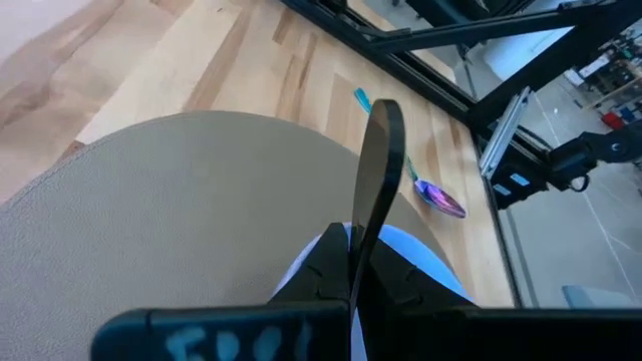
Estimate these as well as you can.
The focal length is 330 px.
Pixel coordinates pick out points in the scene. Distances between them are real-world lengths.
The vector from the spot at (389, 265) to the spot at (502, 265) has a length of 417 mm.
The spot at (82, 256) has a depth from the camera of 182 mm.
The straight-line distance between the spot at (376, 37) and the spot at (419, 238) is 312 mm.
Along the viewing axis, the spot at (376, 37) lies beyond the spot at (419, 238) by 136 mm.
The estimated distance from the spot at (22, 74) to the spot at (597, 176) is 5459 mm.
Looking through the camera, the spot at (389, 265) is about 76 mm away.
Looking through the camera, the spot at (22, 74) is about 215 mm away.
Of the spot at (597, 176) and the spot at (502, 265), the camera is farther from the spot at (597, 176).
